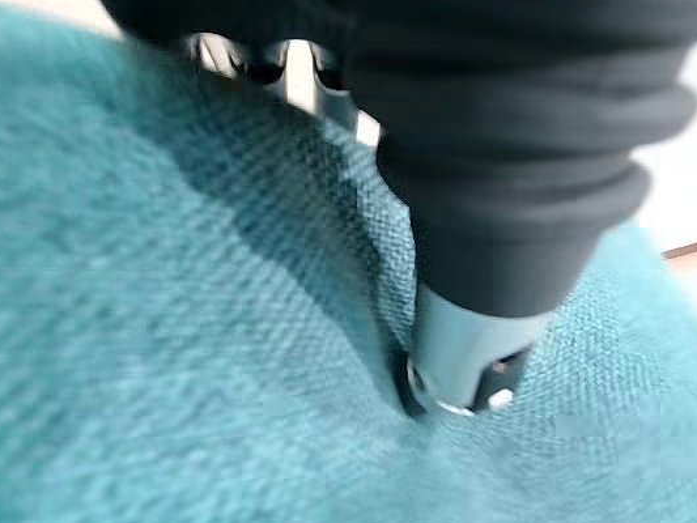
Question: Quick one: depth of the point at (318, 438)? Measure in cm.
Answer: Maybe 7.1 cm.

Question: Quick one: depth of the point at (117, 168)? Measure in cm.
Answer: Maybe 6.4 cm.

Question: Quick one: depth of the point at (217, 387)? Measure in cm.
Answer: Maybe 6.2 cm.

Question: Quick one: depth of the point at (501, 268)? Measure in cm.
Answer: Maybe 6.6 cm.

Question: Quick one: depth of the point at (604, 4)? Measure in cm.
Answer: Maybe 4.2 cm.

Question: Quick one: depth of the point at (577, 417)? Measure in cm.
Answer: Maybe 10.8 cm.

